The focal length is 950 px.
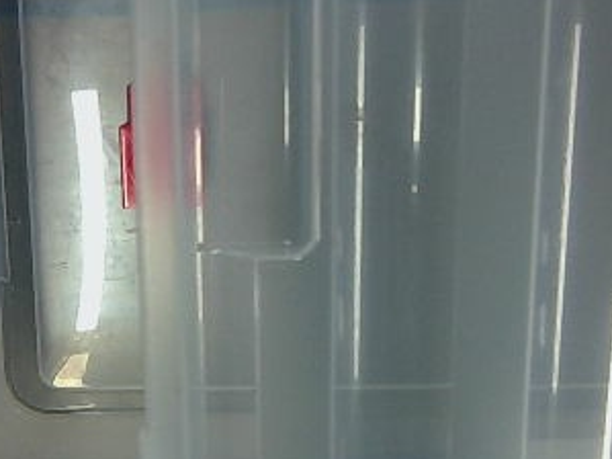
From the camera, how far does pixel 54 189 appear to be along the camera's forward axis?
0.448m

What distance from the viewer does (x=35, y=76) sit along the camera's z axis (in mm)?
436

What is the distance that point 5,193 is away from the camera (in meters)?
0.447

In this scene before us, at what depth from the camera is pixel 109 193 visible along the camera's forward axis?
1.476 feet

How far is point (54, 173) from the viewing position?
0.446 meters

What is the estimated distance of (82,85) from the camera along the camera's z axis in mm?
439

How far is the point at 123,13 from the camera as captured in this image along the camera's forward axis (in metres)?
0.433

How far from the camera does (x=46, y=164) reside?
445 mm
